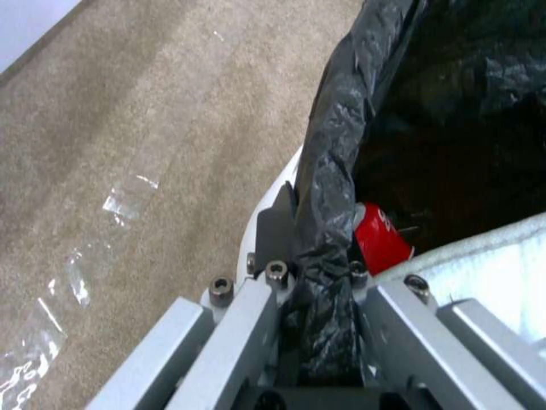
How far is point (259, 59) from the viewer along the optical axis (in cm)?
57.1

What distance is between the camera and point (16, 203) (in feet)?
1.18

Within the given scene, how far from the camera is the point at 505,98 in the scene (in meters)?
0.18

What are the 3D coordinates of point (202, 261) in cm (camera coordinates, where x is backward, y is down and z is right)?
(-40.3, 6.2, -10.1)

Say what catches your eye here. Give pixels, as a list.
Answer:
- crushed red can (381, 236)

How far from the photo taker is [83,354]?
12.90 inches

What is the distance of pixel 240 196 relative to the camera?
17.89 inches

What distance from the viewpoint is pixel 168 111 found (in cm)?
47.0

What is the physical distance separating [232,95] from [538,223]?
46.2 centimetres

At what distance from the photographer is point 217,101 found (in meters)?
0.51

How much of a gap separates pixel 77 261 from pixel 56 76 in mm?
237

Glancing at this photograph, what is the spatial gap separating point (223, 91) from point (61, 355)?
0.38 meters

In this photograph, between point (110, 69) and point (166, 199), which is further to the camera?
point (110, 69)

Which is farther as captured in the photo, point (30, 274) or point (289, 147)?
point (289, 147)

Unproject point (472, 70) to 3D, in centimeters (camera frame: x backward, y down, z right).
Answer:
(-17.5, -6.3, 12.8)

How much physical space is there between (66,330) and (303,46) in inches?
22.57

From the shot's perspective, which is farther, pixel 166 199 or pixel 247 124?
pixel 247 124

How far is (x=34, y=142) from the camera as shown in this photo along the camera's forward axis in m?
0.39
